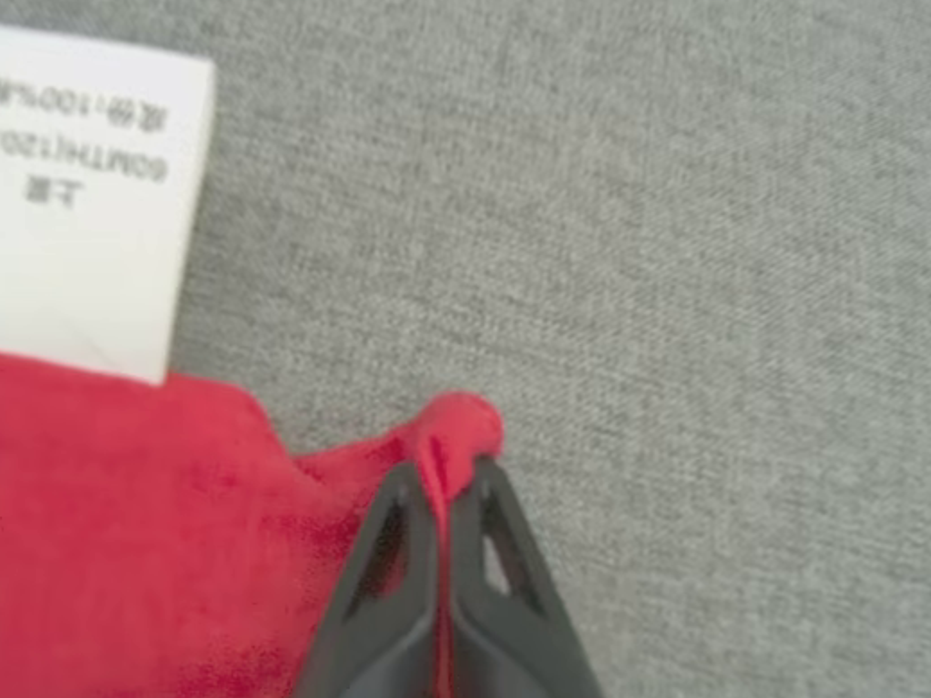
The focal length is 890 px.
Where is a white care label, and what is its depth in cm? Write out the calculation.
Pixel: (76, 117)
Endpoints: (28, 356), (90, 39)
Span in the image = sqrt((90 - 28)^2 + (356 - 39)^2) = 323 px
Physical span ≈ 3.2 cm
Depth = focal length * physical span / span in the image = 890 * 3.2 / 323 = 8.8 cm
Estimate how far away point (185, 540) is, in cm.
9.4
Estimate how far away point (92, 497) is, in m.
0.09
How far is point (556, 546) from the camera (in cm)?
11.0
